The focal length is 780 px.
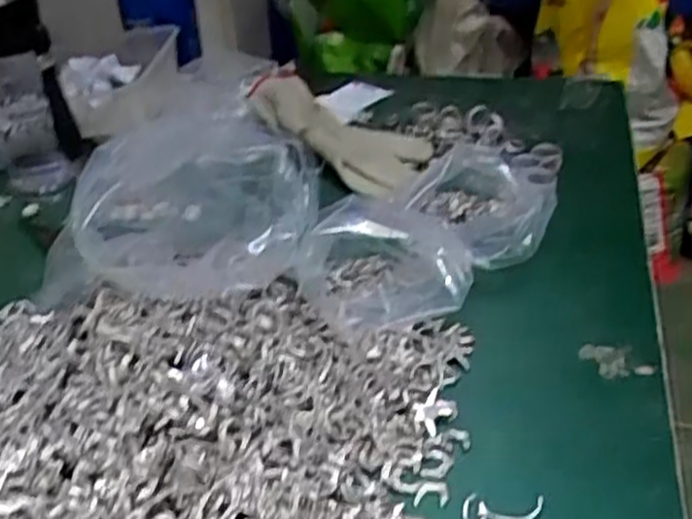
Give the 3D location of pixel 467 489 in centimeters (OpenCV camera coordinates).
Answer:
(6.8, 12.7, 43.2)

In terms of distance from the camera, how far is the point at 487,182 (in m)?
0.605

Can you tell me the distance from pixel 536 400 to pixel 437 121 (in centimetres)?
38.8

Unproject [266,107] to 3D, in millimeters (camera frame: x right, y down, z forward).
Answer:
(-76, -145, 745)

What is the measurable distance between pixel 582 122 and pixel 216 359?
547 millimetres

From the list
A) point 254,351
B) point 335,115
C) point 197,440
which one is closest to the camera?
point 197,440

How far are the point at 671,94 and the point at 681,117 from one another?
8.2cm

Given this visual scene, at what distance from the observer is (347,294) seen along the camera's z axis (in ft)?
1.864

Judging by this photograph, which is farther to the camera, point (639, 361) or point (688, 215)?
point (688, 215)

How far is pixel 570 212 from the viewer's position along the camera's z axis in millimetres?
680

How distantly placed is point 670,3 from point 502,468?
1383 millimetres

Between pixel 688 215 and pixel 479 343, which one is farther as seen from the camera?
pixel 688 215

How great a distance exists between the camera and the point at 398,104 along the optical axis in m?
0.842

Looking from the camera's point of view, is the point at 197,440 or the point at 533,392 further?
the point at 533,392

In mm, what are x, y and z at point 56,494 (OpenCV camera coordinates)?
(-150, 122, 403)

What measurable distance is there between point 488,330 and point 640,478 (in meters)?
0.141

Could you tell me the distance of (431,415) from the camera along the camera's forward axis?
477 mm

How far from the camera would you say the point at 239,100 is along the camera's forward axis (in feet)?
2.445

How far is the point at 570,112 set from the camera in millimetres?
839

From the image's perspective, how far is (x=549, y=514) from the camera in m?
0.417

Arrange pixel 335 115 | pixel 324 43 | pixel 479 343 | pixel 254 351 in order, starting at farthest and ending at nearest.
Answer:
pixel 324 43 > pixel 335 115 > pixel 479 343 > pixel 254 351

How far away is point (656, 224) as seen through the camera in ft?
5.501

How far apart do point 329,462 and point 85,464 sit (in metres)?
0.132
